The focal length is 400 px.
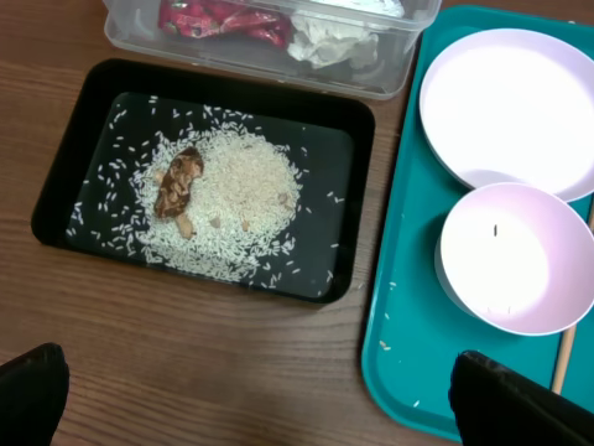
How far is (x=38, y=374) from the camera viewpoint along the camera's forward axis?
0.258 ft

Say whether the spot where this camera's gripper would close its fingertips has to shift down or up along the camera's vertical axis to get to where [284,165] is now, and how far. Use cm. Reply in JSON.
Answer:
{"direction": "up", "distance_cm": 8.8}

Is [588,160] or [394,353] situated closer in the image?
[394,353]

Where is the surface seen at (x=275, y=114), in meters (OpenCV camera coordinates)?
(-0.022, -0.105, 0.392)

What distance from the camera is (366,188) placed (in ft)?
1.25

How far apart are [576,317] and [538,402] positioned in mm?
293

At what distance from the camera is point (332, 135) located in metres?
0.39

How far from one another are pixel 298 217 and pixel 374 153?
9.8cm

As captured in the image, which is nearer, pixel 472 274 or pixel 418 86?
pixel 472 274

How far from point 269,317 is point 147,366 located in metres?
0.11

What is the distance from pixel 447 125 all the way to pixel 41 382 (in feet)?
1.29

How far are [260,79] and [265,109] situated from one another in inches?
1.56

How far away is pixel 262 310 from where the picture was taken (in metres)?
0.34

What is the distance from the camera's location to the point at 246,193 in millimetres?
370

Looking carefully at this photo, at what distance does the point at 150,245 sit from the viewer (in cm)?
35.2

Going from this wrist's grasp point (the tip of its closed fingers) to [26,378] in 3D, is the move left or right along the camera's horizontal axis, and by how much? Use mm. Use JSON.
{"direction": "left", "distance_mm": 44}

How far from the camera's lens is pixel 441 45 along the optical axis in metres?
0.43

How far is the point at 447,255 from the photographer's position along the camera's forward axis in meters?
0.35

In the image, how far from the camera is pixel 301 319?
34.5cm

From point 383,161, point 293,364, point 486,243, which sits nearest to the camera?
point 293,364

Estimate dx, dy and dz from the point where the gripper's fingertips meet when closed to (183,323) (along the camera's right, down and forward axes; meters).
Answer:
(-0.088, 0.052, 0.243)

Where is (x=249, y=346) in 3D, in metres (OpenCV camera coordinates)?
(-0.041, 0.104, 0.336)

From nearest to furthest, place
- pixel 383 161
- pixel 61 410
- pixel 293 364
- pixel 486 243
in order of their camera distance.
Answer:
pixel 61 410 → pixel 293 364 → pixel 486 243 → pixel 383 161

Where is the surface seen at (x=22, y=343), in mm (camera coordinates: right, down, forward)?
(-236, 104, 324)

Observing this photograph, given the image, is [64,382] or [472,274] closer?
[64,382]

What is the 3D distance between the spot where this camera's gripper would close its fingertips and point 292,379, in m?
0.25

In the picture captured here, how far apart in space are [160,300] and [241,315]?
0.239ft
